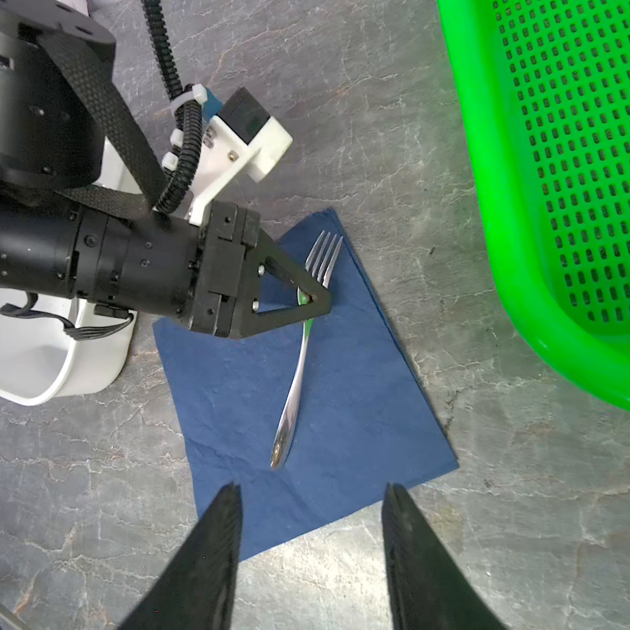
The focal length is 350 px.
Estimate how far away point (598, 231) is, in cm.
21.6
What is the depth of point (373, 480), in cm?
23.8
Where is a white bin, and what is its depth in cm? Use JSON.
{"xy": [20, 381], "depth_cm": 35.2}
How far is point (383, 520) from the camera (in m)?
0.09
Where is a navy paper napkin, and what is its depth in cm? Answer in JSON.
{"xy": [350, 397], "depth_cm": 25.5}
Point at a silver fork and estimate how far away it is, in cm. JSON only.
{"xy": [295, 381], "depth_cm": 27.3}
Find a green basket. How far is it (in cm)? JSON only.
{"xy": [511, 219], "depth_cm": 14.9}
